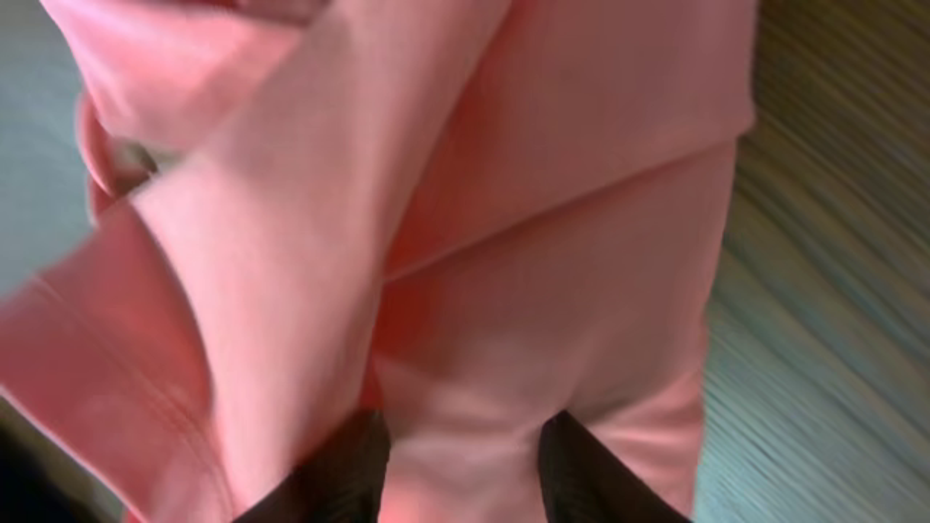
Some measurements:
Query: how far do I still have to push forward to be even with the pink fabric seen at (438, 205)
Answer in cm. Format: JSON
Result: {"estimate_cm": 4.9}
